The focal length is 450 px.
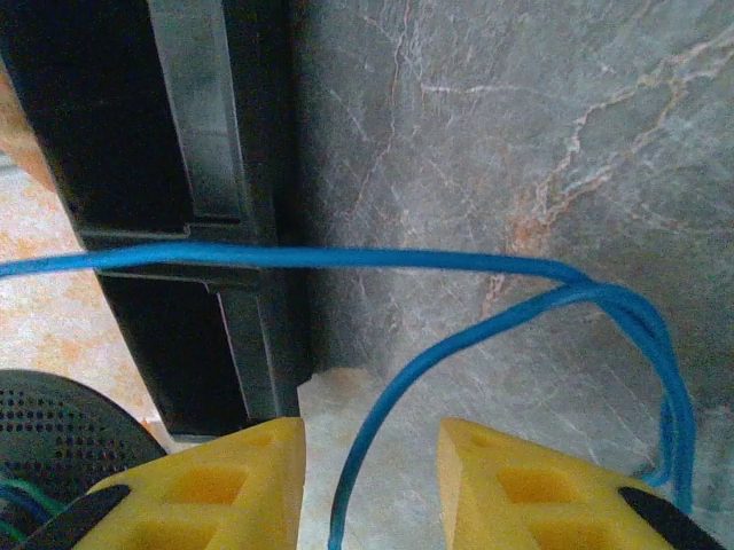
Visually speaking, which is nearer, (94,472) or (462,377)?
(462,377)

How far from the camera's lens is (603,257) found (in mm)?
87

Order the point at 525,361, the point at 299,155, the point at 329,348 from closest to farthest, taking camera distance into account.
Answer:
the point at 525,361
the point at 299,155
the point at 329,348

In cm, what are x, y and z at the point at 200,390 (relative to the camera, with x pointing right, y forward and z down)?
(-9.5, 24.6, 6.6)

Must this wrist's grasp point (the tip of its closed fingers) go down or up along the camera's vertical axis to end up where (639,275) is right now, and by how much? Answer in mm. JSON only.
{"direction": "up", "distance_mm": 34}

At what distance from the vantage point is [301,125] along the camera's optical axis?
16.4cm

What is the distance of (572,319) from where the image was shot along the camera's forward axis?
3.88 inches

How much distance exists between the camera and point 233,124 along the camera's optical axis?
13.0 centimetres

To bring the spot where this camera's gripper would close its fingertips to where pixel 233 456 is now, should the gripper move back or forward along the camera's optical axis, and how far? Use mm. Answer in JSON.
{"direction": "back", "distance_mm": 20}

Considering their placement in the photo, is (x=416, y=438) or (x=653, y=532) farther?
(x=416, y=438)

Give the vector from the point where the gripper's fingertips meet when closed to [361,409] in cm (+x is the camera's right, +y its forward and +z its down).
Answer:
(-0.5, 12.4, 3.2)

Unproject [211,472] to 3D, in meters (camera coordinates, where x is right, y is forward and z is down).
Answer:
(-0.026, 0.071, 0.032)

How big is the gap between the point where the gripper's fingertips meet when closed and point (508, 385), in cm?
4.9

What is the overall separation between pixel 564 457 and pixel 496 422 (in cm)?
6.4

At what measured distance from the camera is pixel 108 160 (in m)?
0.19

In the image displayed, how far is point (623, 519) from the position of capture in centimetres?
5.7

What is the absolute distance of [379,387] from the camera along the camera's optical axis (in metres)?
0.19

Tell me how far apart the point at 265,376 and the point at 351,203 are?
94 millimetres

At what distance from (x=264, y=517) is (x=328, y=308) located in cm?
14.5

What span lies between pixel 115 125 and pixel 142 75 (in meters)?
0.05

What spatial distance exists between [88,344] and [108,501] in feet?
2.03

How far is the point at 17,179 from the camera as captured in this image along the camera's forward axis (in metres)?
0.58

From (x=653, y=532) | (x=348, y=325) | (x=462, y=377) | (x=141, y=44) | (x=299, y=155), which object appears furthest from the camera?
(x=141, y=44)

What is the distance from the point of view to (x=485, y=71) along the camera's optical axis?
0.307 feet

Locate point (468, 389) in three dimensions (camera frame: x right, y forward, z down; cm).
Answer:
(3.0, 14.0, 3.7)

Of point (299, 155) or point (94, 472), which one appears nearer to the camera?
point (299, 155)

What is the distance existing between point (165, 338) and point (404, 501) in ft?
0.56
